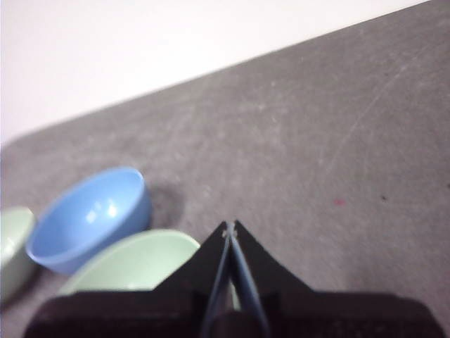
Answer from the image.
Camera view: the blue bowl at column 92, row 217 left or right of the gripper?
left
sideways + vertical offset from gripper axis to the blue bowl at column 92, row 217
left: 0.173 meters, down: 0.131 meters
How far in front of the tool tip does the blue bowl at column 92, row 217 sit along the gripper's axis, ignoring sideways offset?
0.236 meters
